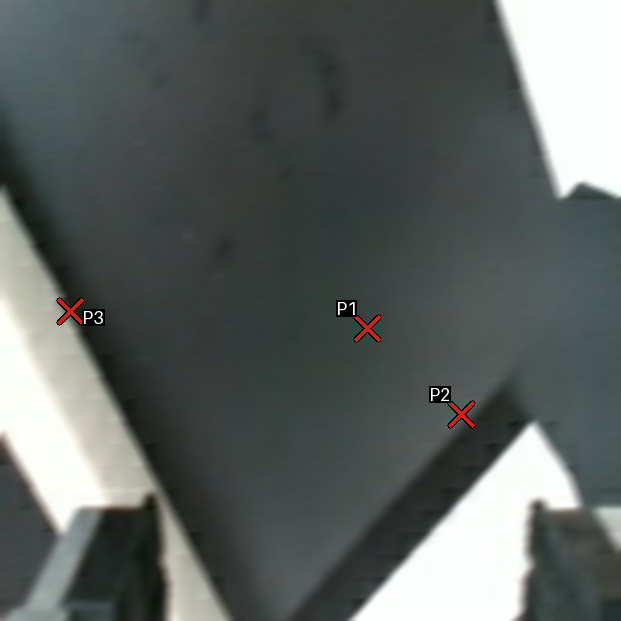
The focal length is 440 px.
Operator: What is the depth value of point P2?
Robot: 8.1 inches
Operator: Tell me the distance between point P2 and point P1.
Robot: 2.0 inches
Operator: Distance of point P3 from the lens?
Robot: 7.4 inches
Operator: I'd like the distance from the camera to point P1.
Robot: 7.7 inches
